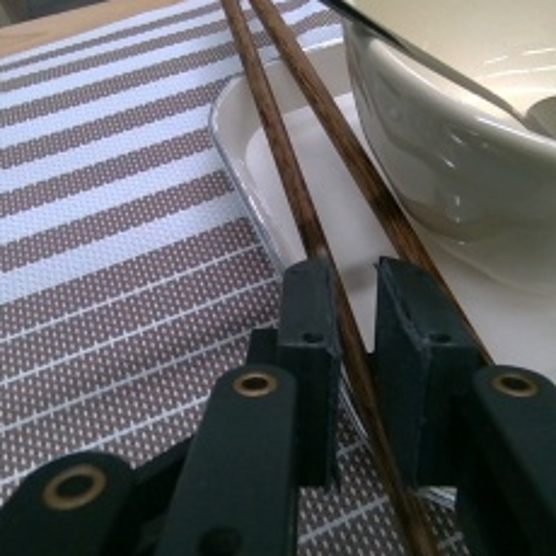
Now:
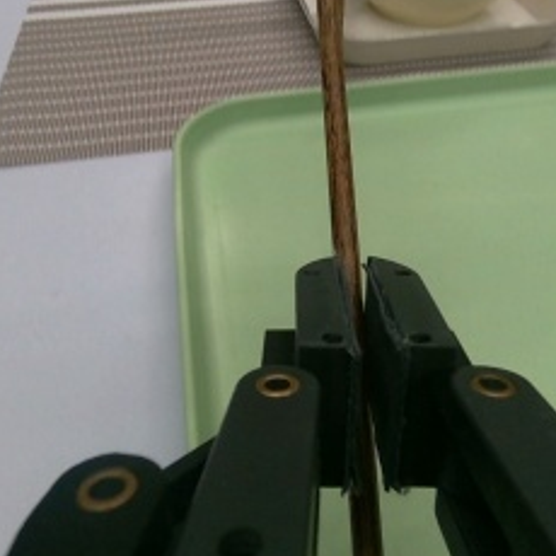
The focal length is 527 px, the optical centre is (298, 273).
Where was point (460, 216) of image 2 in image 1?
out of view
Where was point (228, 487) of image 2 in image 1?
on the gripper
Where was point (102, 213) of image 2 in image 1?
out of view
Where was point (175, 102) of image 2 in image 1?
out of view
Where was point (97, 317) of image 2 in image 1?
out of view
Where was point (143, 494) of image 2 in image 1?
on the gripper
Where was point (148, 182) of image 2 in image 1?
out of view
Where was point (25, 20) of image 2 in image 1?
out of view
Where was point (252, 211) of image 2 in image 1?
out of view
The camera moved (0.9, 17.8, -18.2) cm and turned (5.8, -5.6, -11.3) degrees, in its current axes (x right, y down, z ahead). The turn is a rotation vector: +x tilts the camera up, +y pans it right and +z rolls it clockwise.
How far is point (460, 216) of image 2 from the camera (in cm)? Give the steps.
Same point in image 1: out of view, so can't triangulate
Depth ≈ 20.2 cm
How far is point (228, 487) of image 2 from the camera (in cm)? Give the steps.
Same point in image 1: it moves with the camera, so can't triangulate
Depth ≈ 5.3 cm
